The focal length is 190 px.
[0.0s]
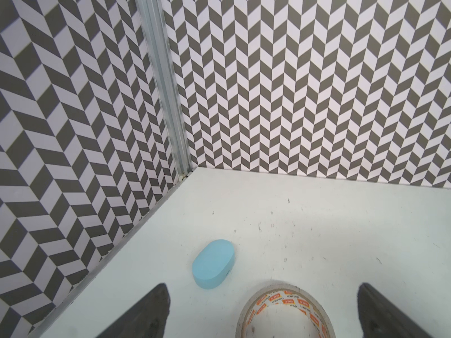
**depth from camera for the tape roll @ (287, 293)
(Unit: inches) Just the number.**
7.6

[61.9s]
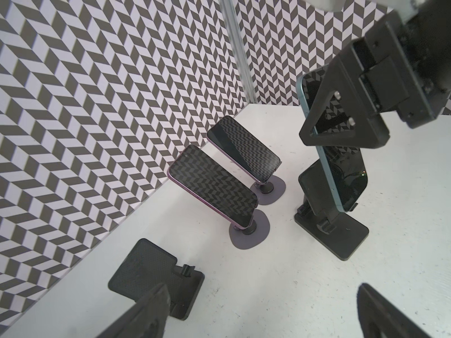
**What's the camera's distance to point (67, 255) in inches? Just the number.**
19.7

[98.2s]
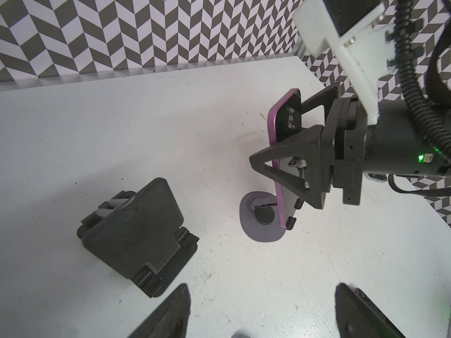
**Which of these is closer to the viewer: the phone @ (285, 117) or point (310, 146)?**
point (310, 146)

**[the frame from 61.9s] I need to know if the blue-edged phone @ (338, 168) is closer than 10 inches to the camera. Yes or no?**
Yes

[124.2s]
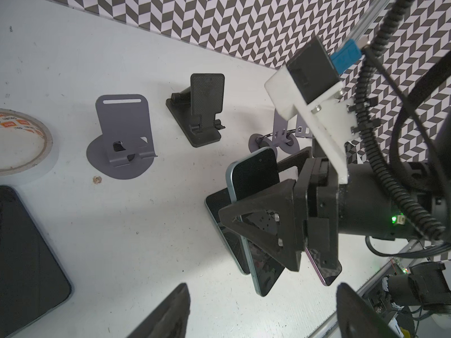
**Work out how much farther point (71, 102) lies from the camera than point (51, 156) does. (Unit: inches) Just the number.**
2.7

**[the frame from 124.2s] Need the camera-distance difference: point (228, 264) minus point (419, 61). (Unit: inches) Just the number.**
-9.0

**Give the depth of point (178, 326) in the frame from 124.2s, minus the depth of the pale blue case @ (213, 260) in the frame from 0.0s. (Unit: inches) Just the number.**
-6.3

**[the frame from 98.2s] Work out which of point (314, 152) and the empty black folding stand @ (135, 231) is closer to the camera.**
point (314, 152)

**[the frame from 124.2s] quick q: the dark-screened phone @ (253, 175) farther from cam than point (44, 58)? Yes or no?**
No

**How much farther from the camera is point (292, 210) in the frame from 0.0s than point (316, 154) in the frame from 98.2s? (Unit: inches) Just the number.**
8.1

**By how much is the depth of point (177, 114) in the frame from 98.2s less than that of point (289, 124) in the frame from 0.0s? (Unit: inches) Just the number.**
2.7

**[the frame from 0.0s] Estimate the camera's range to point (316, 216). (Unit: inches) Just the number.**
12.6

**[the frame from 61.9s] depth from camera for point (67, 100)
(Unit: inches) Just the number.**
18.2

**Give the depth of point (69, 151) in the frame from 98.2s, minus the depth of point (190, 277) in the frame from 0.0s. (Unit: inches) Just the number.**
1.6

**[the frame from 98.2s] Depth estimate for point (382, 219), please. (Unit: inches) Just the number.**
14.2

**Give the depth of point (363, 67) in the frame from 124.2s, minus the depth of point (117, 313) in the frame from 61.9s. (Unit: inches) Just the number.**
-9.6

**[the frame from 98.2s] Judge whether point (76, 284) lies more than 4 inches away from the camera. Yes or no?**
Yes

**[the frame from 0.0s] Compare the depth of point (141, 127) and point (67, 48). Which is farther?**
point (141, 127)

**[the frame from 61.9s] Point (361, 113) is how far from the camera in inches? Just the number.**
4.5

